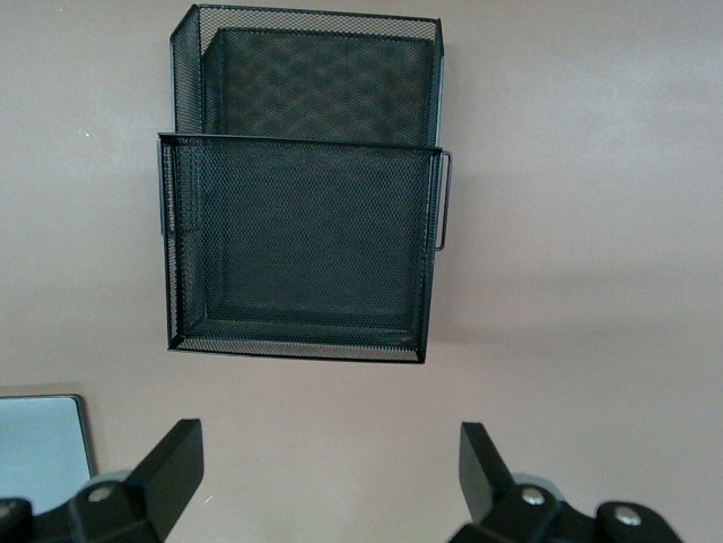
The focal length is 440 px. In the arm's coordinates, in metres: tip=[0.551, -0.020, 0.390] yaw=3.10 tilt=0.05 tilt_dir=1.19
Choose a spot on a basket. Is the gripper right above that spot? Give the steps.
Basket: pixel (252, 260)
Spot straight below the gripper: (357, 271)
Error right in the picture: about -0.128 m
Error up in the picture: about 0.015 m
Picture right, in the arm's axes = (cos(yaw), sin(yaw)) = (cos(3.10), sin(3.10)) = (-0.999, 0.042)
Picture up, in the arm's axes = (-sin(yaw), cos(yaw)) = (-0.042, -0.999)
Move = error right * picture right + error up * picture up = -0.128 * (-0.999, 0.042) + 0.015 * (-0.042, -0.999) = (0.127, -0.020) m
Target = tip + move = (0.551, -0.020) + (0.127, -0.020) = (0.678, -0.040) m
Distance to move = sqrt(0.127^2 + (-0.020)^2) = 0.129 m
Lined up (within 0.02 m)? 0.129 >= 0.02, so no
